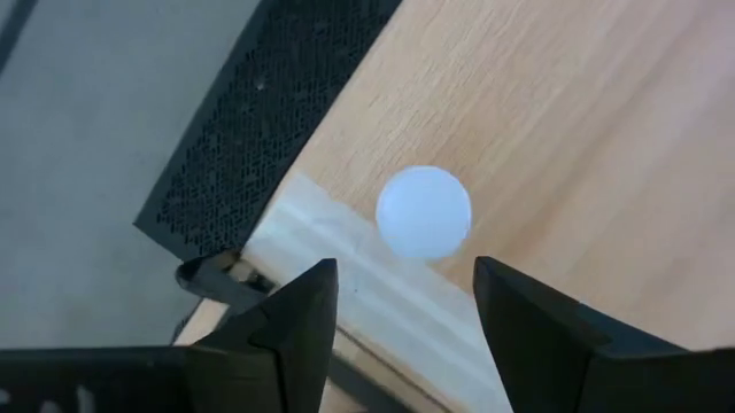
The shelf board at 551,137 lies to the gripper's right.
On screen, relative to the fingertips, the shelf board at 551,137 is higher.
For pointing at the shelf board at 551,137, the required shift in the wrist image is up.
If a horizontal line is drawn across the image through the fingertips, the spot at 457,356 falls below it.
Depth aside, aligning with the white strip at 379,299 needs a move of 0.6 cm to the left and 4.2 cm down.
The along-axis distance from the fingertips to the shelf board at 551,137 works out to 5.9 cm.
